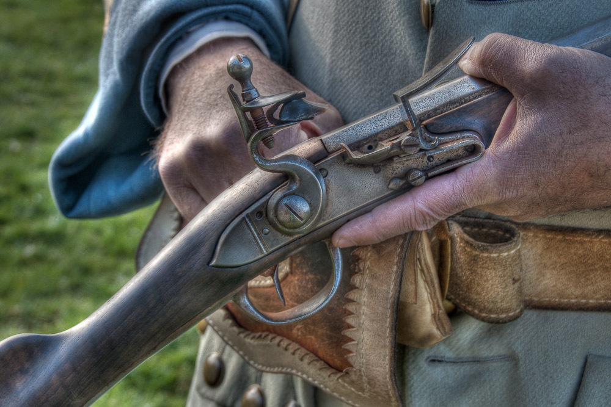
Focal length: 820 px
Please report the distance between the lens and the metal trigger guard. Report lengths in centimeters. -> 51.8
